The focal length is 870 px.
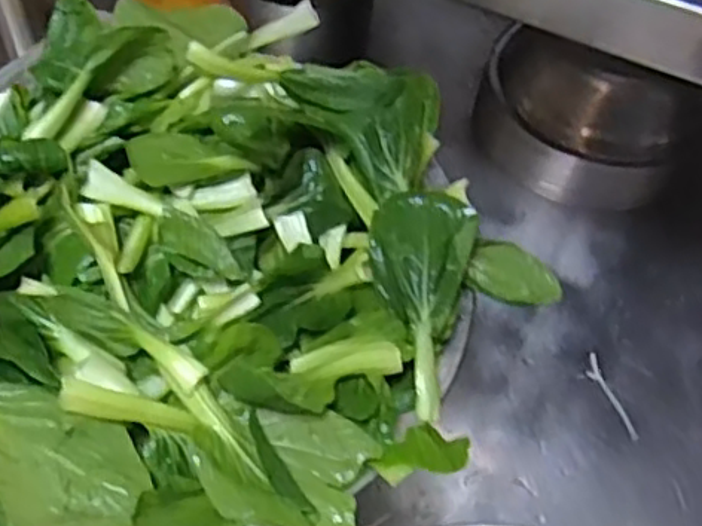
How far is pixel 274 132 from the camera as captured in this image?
1.416 ft

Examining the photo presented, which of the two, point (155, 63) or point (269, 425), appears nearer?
point (269, 425)

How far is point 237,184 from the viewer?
0.430m

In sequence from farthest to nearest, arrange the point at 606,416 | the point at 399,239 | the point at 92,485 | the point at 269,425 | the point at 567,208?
the point at 567,208 > the point at 606,416 > the point at 399,239 > the point at 269,425 > the point at 92,485

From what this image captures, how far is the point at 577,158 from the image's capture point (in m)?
0.733

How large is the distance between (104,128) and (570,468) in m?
0.381

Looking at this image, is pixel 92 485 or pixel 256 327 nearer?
pixel 92 485

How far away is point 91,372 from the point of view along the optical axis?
37.1 centimetres

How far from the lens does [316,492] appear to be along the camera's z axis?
0.361 meters

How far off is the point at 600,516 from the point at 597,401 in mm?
85

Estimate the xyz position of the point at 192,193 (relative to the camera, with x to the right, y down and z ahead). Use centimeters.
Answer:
(-7.8, -3.4, 42.3)

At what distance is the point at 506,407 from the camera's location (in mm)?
632

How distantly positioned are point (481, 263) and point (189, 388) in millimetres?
162

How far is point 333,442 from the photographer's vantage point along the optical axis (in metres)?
0.373

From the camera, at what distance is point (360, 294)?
446 millimetres

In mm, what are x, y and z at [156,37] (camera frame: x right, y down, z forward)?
(-105, -122, 456)

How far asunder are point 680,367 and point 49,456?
480 mm

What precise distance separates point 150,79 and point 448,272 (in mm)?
194

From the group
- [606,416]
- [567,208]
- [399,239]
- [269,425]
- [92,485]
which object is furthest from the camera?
[567,208]

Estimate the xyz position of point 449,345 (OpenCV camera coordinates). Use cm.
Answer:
(4.6, 3.9, 42.0)

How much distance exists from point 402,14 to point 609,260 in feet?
1.030

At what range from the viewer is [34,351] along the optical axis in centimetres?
38.1
